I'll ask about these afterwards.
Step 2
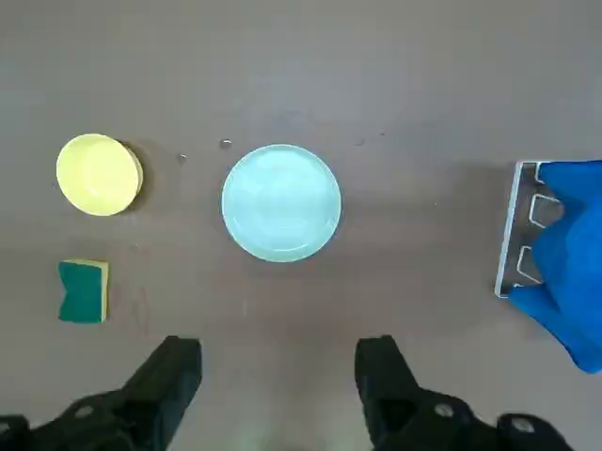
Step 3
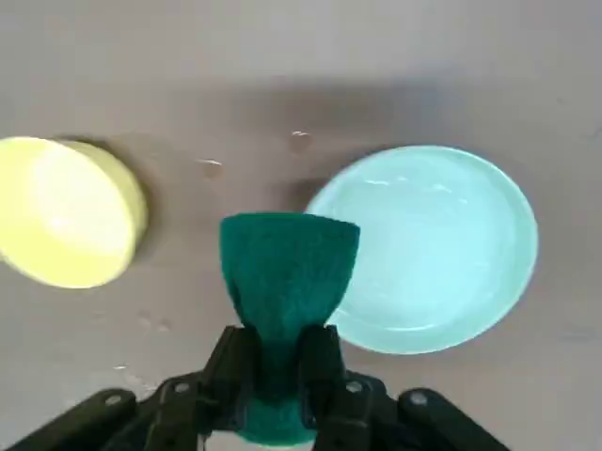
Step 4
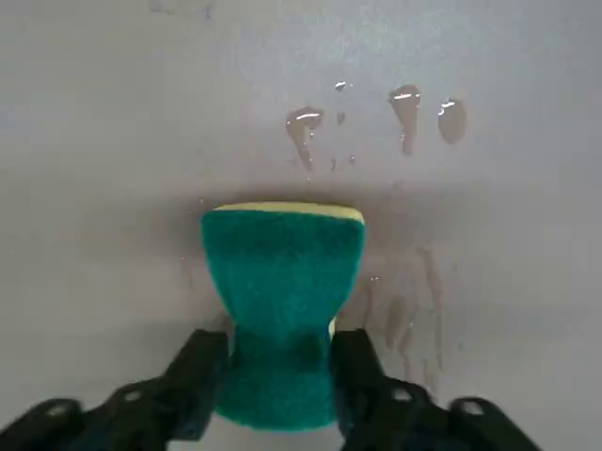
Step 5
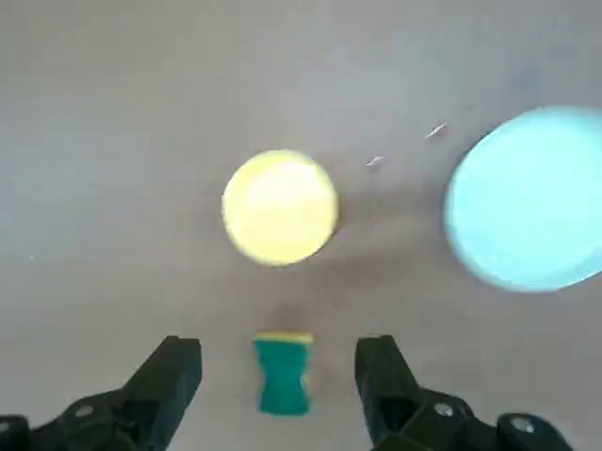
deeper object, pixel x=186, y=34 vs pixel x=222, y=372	pixel x=222, y=372
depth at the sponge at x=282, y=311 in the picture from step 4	5.5 inches
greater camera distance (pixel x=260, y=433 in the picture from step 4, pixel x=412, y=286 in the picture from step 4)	pixel x=260, y=433 in the picture from step 4
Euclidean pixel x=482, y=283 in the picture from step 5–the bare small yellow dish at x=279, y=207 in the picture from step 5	9.7 inches
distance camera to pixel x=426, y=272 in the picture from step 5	16.5 inches
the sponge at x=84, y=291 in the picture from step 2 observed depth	23.7 inches
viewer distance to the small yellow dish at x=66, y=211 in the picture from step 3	12.0 inches
